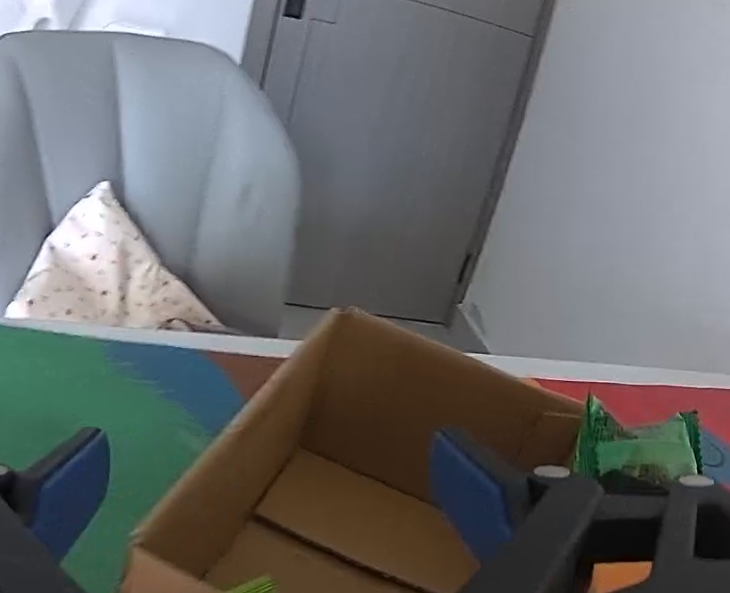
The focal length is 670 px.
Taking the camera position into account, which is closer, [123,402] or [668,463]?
[668,463]

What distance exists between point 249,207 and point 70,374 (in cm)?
53.1

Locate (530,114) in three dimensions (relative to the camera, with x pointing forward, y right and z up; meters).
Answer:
(1.969, 0.522, 0.555)

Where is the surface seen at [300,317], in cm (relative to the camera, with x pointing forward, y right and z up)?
(210.9, -20.5, -6.5)

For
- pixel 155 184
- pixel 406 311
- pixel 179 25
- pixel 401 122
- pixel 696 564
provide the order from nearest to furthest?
pixel 696 564
pixel 155 184
pixel 179 25
pixel 401 122
pixel 406 311

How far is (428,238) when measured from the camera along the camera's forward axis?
7.095ft

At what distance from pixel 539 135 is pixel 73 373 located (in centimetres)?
175.4

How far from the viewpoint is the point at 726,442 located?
56.8 cm

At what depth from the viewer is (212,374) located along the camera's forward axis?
45.9cm

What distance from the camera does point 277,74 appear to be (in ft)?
5.859

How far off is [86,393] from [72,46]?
54.7cm

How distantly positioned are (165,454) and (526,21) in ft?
6.182

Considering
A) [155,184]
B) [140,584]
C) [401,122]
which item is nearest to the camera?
[140,584]

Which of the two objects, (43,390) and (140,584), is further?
(43,390)

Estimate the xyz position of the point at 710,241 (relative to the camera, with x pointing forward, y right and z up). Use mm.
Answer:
(1245, 719, 108)

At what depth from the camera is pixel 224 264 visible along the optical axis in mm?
923

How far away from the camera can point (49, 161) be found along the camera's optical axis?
71.5 cm

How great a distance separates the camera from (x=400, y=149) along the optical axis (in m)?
1.990

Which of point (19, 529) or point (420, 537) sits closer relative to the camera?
point (19, 529)

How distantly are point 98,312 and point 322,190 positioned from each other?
1.296 meters

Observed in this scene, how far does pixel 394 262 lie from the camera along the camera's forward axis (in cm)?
217.6

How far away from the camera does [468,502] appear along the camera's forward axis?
0.418 ft

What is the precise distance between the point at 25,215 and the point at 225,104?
0.328 metres
